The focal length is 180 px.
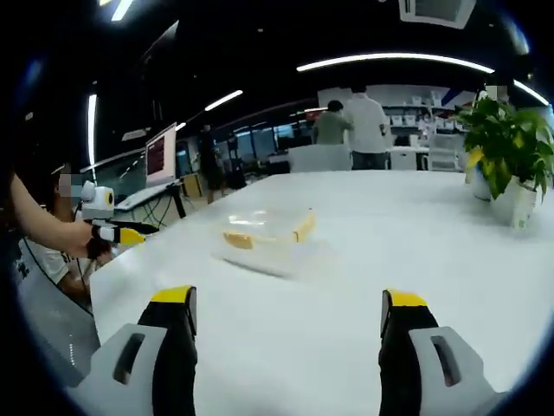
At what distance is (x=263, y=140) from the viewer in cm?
524.2

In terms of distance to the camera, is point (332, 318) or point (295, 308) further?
point (295, 308)

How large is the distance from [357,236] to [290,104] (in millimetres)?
5481

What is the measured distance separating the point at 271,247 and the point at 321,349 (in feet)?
0.502

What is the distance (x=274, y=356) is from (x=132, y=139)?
6268 millimetres

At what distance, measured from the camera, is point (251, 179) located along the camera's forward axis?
5.200m

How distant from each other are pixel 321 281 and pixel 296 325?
0.082 m

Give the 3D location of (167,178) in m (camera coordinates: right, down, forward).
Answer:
(-0.489, -0.136, 0.653)

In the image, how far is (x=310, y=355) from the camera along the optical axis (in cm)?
14.3

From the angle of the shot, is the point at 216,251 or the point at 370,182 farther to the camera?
the point at 370,182

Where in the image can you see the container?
(263, 235)

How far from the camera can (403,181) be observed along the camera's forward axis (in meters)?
0.640

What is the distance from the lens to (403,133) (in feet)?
12.994

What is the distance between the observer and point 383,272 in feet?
0.760

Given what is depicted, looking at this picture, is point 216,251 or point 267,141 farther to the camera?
point 267,141

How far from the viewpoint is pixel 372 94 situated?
3.961 metres

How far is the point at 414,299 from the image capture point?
0.080 m

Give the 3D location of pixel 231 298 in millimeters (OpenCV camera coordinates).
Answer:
(-76, 127, 240)
